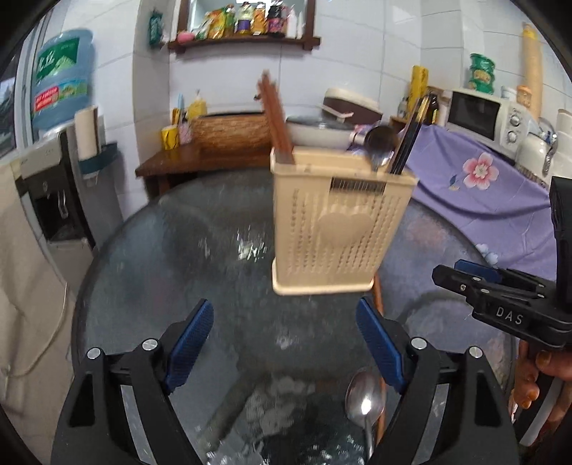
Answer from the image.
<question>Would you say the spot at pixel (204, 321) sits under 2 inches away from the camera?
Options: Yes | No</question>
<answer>No</answer>
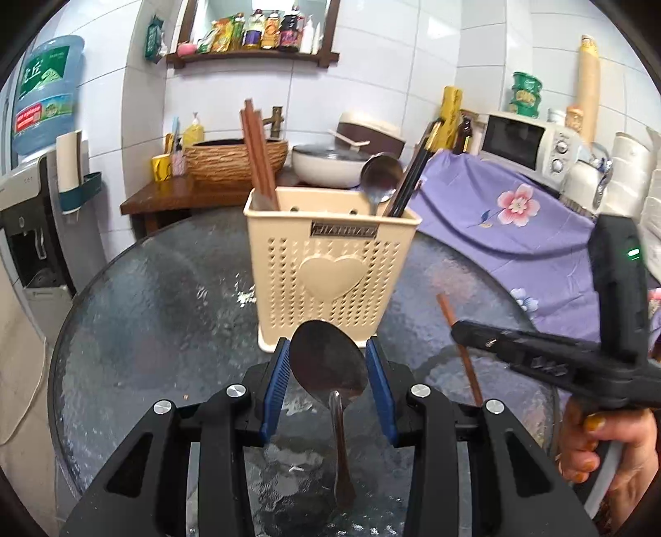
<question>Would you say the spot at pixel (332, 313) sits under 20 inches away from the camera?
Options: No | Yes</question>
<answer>Yes</answer>
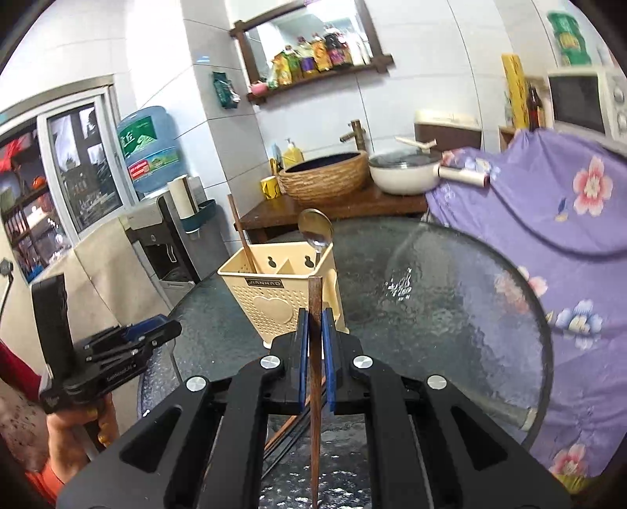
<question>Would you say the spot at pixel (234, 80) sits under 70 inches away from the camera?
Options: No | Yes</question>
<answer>Yes</answer>
